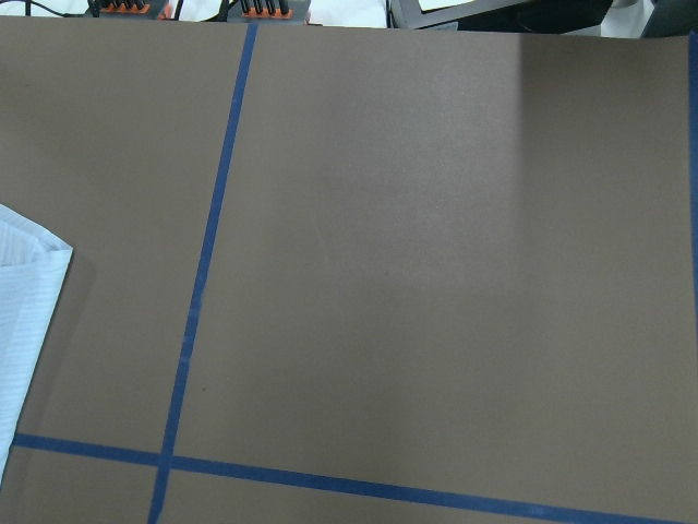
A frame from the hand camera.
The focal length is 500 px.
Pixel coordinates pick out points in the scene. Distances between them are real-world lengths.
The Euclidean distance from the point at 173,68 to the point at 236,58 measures 0.061 m.
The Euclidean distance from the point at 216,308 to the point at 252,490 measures 0.145 m.
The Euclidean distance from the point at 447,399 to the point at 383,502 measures 0.090 m.
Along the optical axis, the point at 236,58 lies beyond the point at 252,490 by 0.099 m.
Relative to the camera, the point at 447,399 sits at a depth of 0.387 m.
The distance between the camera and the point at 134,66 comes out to 0.488 m.
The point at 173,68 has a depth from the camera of 0.484 m.
